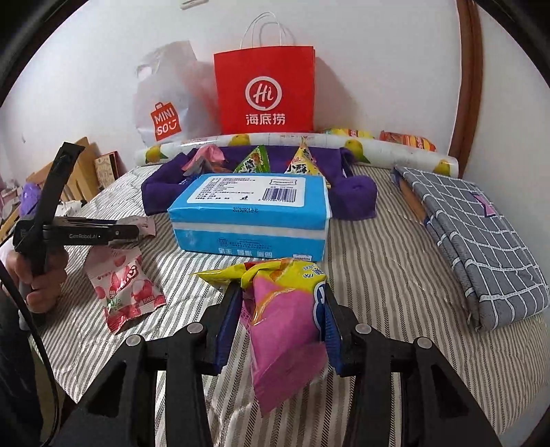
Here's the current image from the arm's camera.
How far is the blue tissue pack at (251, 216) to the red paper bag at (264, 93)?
37.2 cm

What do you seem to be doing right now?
Picking up a snack packet.

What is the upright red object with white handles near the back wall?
It is a red paper shopping bag with a white logo on it.

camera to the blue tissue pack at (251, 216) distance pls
18.4 cm

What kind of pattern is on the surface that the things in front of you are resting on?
Grey and white stripes.

